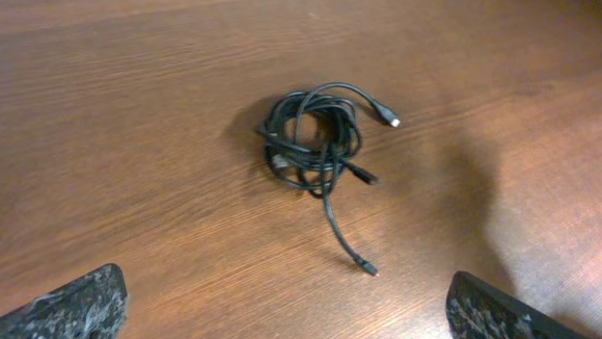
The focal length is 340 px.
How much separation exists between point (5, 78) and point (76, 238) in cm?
19.4

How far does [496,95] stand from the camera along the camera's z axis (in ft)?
1.68

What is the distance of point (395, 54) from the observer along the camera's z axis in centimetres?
49.4

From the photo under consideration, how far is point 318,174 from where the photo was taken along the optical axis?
381mm

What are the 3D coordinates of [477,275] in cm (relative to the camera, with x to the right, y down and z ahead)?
(19.8, 11.8, 37.9)

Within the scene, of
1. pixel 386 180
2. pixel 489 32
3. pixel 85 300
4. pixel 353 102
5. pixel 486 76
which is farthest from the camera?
pixel 489 32

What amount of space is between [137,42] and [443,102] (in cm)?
40.9

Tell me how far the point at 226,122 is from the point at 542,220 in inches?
16.25

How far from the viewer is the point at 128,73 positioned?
37.7cm

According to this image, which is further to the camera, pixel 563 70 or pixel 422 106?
pixel 563 70

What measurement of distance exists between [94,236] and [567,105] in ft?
2.22

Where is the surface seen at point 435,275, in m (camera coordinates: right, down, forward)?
(0.145, 0.114, 0.366)

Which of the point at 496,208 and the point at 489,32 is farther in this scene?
the point at 489,32

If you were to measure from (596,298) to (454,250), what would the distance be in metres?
0.19

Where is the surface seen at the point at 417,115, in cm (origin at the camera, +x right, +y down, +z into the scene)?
(15.7, -7.2, 45.5)

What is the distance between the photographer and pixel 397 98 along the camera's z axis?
459 millimetres

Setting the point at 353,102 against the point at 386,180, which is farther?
the point at 353,102

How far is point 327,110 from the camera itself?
0.40 meters

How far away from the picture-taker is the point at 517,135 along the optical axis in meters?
0.48

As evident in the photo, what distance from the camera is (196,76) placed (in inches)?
15.64

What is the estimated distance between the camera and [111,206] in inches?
12.39

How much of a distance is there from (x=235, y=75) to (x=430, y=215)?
0.29 meters

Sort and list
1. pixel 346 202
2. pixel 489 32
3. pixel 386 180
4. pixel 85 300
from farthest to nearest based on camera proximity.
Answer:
1. pixel 489 32
2. pixel 386 180
3. pixel 346 202
4. pixel 85 300
